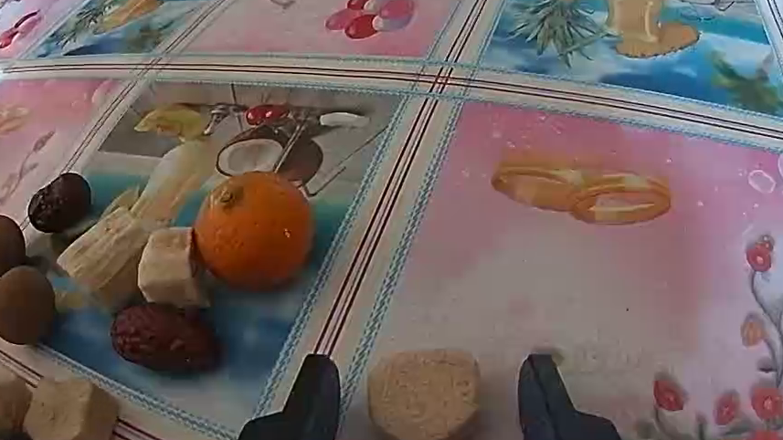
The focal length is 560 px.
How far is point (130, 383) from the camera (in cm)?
13.4
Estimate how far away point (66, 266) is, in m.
0.135
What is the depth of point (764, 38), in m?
0.207
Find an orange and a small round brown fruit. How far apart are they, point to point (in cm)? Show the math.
Orange: at (254, 226), depth ≈ 13.4 cm
Small round brown fruit: at (21, 300), depth ≈ 13.4 cm
Gap across the image ≈ 8.1 cm
Depth gap = 13.4 - 13.4 = 0.0 cm
Straight-line distance = √(gap across the image² + depth gap²) = √(8.1² + 0.0²) = 8.1 cm
